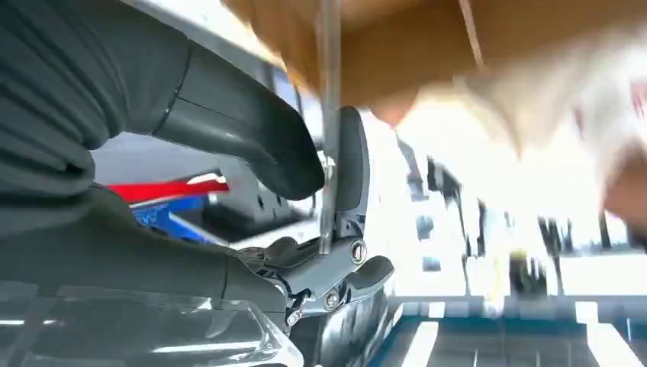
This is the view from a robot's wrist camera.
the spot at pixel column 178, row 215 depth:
45 inches
